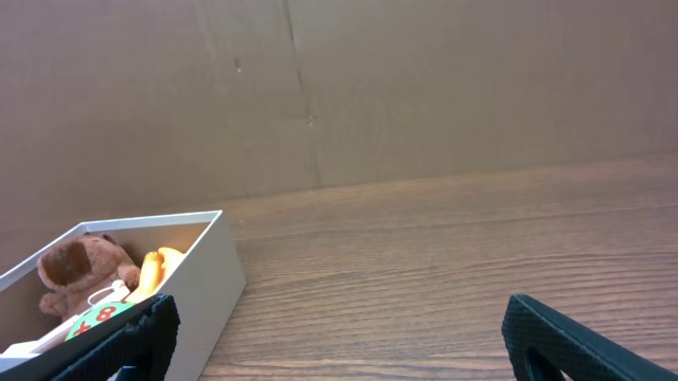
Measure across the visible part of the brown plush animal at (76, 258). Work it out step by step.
True span ≈ 5.9 cm
Opposite edges: (68, 240), (91, 293)
Span in the image = √((91 - 68)² + (293 - 240)²) = 58 px
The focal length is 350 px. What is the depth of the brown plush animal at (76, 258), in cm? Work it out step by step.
Distance = focal length · true span / span in the image = 350 · 5.9 / 58 = 35.6 cm
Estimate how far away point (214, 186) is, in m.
0.667
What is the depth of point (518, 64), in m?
0.530
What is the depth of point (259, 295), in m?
0.400
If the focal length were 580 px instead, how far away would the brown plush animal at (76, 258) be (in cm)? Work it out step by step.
Distance = focal length · true span / span in the image = 580 · 5.9 / 58 = 59.0 cm
